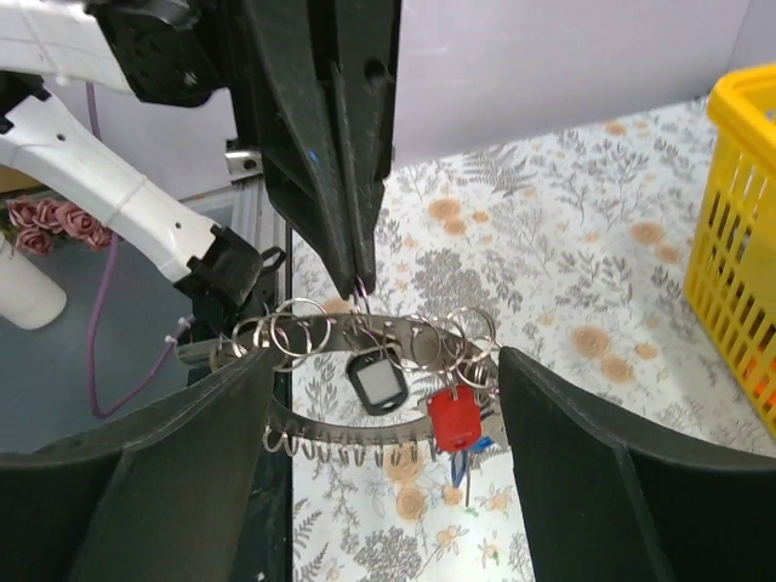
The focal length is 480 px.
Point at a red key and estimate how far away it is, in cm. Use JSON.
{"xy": [454, 417], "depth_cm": 19.9}
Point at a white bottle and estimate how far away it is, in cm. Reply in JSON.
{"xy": [33, 300], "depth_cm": 65.9}
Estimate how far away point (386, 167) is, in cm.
22.7
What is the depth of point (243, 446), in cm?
11.7
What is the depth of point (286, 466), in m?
0.493
